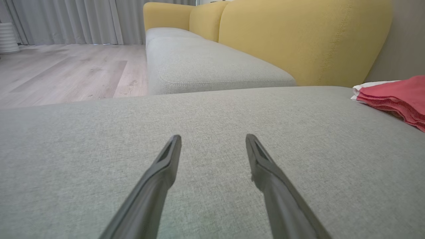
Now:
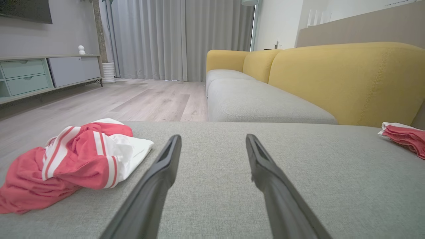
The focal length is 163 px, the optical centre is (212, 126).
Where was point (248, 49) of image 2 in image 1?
[193, 3]
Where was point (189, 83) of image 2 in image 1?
[126, 46]
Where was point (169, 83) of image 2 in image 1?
[99, 48]
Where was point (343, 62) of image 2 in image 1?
[302, 9]
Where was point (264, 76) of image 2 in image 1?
[213, 33]
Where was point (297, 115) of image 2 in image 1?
[255, 77]
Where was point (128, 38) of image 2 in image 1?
out of view
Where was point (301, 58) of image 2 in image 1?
[254, 8]
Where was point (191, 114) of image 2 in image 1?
[129, 85]
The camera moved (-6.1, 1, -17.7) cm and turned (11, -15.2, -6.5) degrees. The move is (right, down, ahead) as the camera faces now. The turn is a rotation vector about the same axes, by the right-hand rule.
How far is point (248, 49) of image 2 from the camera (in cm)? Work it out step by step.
In image 1: (193, 3)
Lens distortion: small
Corrected for the turn = (193, 3) rotated by (-11, 15.2, 6.5) degrees = (247, 46)
Disparity in y = 46 − 49 = -3 px, too small to triangulate
Estimated depth ≈ 350.2 cm
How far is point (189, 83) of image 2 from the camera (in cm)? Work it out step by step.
In image 1: (126, 46)
Lens distortion: small
Corrected for the turn = (126, 46) rotated by (-11, 15.2, 6.5) degrees = (186, 81)
Disparity in x = 186 − 189 = -3 px, too small to triangulate
Estimated depth ≈ 334.3 cm
